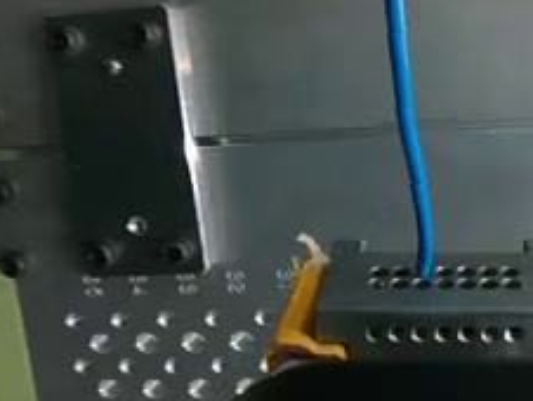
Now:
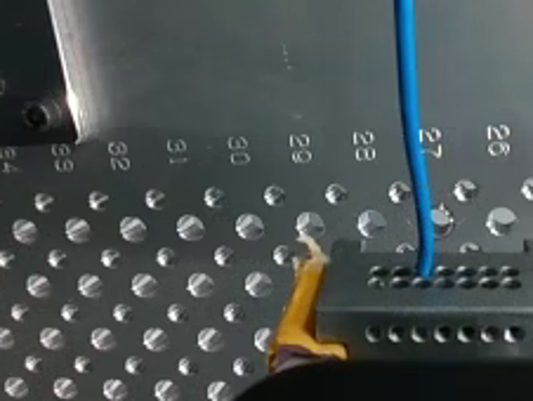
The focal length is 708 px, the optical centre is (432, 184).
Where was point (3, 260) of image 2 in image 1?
[125, 366]
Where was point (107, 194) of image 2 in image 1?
[221, 312]
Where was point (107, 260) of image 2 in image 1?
[217, 367]
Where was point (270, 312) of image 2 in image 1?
out of view
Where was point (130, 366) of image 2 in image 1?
out of view
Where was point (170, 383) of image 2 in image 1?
out of view
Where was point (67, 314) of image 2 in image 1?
out of view
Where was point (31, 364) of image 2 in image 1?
out of view
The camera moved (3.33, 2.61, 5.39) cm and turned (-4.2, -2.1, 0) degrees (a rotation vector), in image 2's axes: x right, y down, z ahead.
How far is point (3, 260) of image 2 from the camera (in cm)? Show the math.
Match in image 1: (125, 366)
Lens distortion: small
Without the rotation = (125, 366) rotated by (4.2, 2.1, 0) degrees = (160, 309)
Disparity in x = 160 - 3 = 157 px
Pixels from centre = 160 - 432 = -272 px
Depth = (focal length × move right - pixels from centre × move ahead) / disparity = (708 × 3.33 - (-272) × 5.39) / 157 = (2357.64 - (-1466.08)) / 157 = 3823.72 / 157 = 24.4 cm
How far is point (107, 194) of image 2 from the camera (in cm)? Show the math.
Match in image 1: (221, 312)
Lens distortion: small
Without the rotation = (221, 312) rotated by (4.2, 2.1, 0) degrees = (251, 258)
Disparity in x = 251 - 107 = 144 px
Pixels from centre = 251 - 432 = -181 px
Depth = (focal length × move right - pixels from centre × move ahead) / disparity = (708 × 3.33 - (-181) × 5.39) / 144 = (2357.64 - (-975.59)) / 144 = 3333.23 / 144 = 23.1 cm
